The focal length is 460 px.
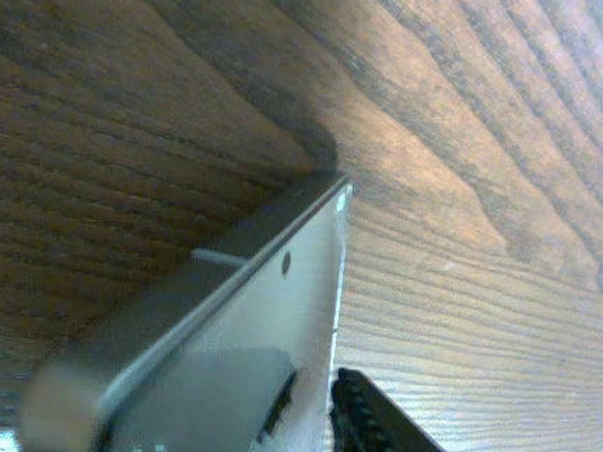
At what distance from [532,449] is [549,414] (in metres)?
0.021

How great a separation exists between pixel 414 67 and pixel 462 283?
0.073m

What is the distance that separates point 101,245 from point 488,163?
108mm

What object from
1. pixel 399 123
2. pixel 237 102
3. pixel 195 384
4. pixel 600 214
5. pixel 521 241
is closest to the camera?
pixel 195 384

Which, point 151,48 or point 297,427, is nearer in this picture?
point 151,48

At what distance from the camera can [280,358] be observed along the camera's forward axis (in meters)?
0.086

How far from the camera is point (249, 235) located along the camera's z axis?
0.083 meters

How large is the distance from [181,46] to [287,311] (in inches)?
1.98

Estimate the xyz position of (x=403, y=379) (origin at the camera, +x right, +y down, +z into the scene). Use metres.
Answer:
(0.032, 0.049, 0.148)

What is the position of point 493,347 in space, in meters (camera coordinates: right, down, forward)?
(0.071, 0.046, 0.177)

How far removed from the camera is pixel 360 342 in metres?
0.128

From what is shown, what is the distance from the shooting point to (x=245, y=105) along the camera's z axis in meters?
0.083

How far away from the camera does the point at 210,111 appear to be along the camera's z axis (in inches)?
3.13

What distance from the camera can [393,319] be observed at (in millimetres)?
134

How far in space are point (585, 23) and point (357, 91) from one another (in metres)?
0.088

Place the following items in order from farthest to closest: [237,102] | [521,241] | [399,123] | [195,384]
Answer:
1. [521,241]
2. [399,123]
3. [237,102]
4. [195,384]

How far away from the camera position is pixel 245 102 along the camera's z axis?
0.273ft

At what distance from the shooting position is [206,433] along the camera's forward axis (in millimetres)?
64

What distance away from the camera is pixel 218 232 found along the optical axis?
0.089m

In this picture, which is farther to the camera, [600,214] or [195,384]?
[600,214]

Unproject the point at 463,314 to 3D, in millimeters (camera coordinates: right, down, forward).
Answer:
(53, 29, 156)

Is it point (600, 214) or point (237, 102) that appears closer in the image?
point (237, 102)

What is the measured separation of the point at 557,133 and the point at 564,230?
0.044m
